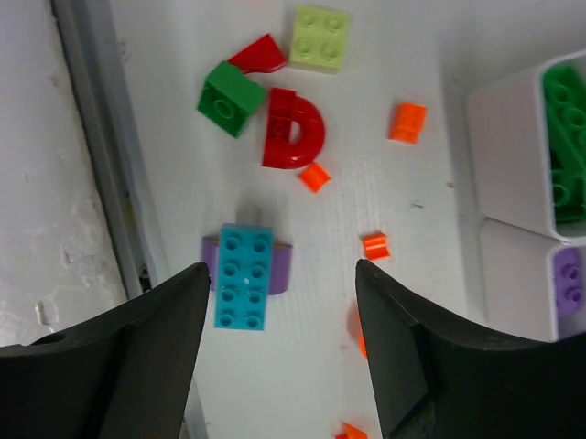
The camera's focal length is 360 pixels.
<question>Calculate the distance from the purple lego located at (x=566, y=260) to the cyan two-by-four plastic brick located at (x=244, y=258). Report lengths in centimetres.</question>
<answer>20.5 centimeters</answer>
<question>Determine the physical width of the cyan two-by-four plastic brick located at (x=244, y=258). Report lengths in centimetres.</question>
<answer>3.1 centimeters</answer>
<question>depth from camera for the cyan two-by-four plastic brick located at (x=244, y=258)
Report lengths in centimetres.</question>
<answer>21.7 centimeters</answer>
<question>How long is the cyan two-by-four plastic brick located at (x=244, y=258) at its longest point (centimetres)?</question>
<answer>6.4 centimeters</answer>
